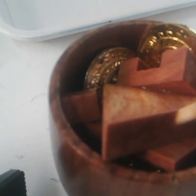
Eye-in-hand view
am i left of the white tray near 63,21 nope
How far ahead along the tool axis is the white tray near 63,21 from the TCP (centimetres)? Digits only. 12.3
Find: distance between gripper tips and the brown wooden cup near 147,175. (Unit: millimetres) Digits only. 54
